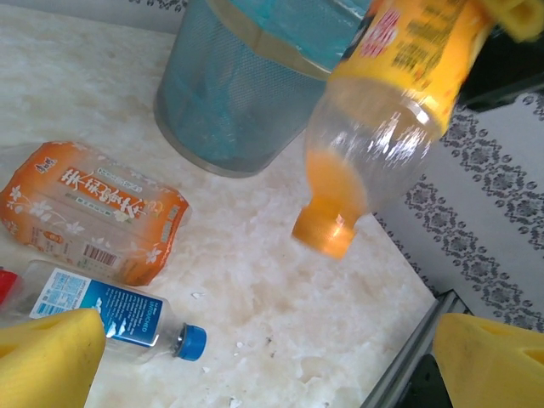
Scanning this photo from top to bottom, which of the blue-labelled bottle at 110,310 or the orange-labelled bottle at 93,212 do you reach last?
Answer: The blue-labelled bottle
If the orange-labelled bottle at 93,212 were pushed to the right in the image, would it end up nearer the photo's centre?
Answer: Yes
Turn the image a quarter turn anticlockwise: which of the blue-labelled bottle at 110,310 or the orange-labelled bottle at 93,212 is then nearer the left-hand edge?
Answer: The orange-labelled bottle
If the left and right halves of the photo were swapped, would the orange-labelled bottle at 93,212 end up in the left half?
Answer: No
